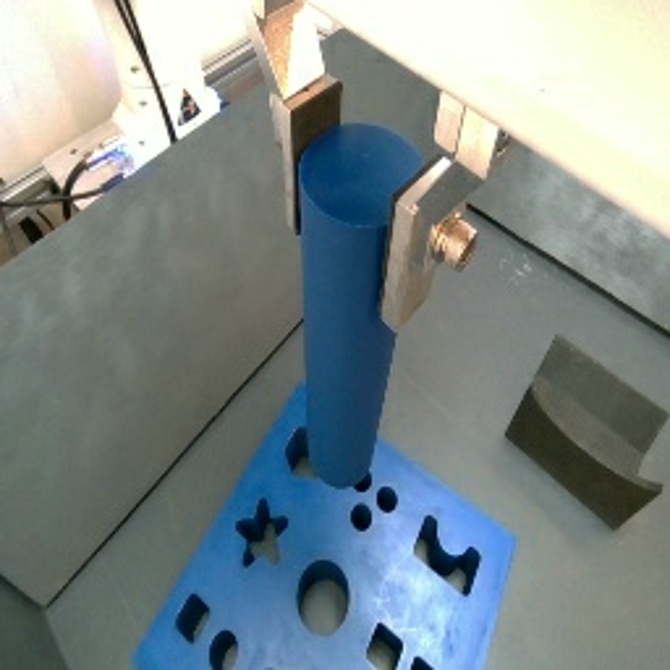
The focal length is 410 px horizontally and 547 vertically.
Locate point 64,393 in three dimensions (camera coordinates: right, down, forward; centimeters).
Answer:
(-24.7, 3.9, 38.1)

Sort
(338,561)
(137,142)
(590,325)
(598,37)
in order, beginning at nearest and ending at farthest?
1. (598,37)
2. (338,561)
3. (590,325)
4. (137,142)

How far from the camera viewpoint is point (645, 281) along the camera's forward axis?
510mm

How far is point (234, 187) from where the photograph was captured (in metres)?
0.470

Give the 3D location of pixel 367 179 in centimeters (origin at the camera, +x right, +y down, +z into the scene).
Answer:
(1.4, -4.0, 13.9)

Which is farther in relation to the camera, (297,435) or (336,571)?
(297,435)

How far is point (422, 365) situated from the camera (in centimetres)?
49.4

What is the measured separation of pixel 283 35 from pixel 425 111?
22.27 inches

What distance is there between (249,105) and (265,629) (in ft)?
1.350

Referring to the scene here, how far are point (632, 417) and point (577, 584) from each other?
0.152 m

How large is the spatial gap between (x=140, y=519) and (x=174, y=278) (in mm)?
189

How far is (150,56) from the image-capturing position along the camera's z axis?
1.637 ft

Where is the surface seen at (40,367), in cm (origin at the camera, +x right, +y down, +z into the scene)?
(-26.2, 2.0, 37.1)

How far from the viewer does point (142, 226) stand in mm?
418

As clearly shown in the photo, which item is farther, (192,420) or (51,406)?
(192,420)

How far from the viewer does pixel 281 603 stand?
330 millimetres

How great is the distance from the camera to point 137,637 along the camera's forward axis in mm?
365

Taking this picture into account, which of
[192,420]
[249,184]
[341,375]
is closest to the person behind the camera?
[341,375]

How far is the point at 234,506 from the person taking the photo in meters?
0.368

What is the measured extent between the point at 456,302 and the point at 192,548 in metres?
0.383

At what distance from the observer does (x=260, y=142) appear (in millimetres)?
487

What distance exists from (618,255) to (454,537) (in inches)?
14.97

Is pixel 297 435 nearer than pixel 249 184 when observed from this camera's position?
Yes
